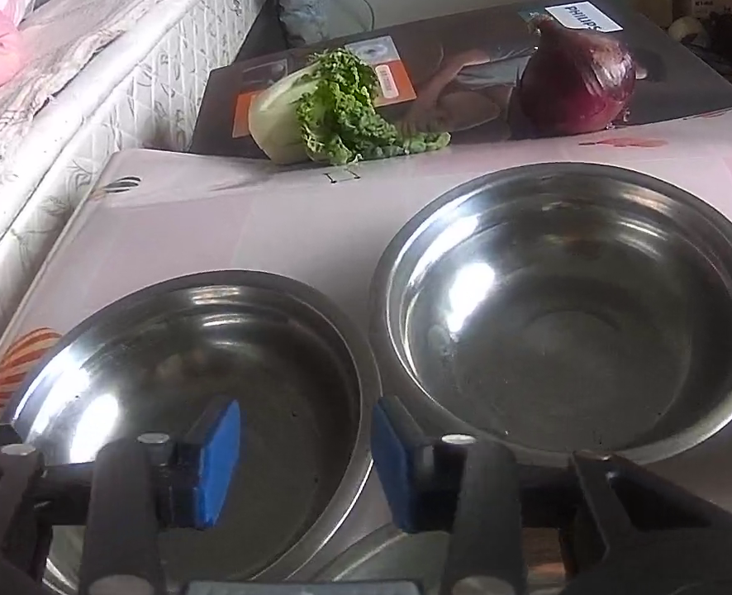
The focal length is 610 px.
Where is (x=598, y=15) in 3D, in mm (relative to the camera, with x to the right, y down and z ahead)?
(290, -335, 657)

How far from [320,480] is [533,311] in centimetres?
13.0

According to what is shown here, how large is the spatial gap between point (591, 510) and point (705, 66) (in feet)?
2.029

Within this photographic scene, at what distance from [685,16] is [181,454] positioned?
156.4 cm

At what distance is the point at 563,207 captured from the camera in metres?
0.289

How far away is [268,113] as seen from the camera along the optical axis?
48.9cm

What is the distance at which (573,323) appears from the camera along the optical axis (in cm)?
27.8

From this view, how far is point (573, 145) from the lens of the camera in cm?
40.3

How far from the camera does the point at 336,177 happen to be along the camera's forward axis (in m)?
0.411

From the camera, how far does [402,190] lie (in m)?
0.381

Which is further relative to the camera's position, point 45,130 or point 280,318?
point 45,130

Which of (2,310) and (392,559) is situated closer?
(392,559)

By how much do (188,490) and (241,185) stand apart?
0.391 m

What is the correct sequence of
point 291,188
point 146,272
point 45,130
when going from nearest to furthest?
point 146,272 → point 291,188 → point 45,130

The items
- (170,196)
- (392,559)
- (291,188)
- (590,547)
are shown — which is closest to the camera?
(590,547)

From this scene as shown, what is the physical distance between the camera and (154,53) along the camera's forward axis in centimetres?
81.3

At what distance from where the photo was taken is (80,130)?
2.047 ft

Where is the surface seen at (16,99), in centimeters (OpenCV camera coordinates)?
(-35.0, -20.0, 53.1)

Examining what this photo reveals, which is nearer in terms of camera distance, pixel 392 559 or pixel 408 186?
pixel 392 559

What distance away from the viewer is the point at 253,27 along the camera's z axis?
130.3 cm

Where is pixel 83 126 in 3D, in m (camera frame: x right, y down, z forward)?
(-0.316, -0.193, 0.628)

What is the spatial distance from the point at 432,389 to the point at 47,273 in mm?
317

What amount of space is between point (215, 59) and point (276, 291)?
3.087 ft
